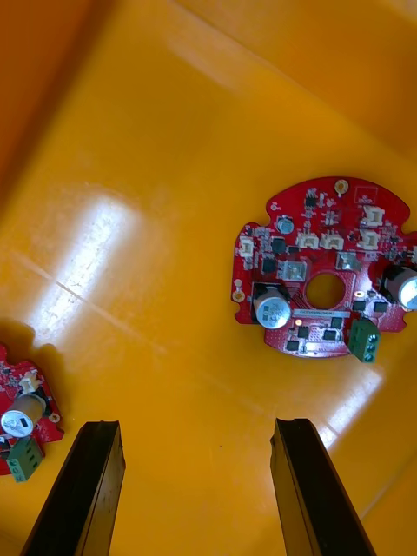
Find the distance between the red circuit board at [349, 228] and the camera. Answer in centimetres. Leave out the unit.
15.6
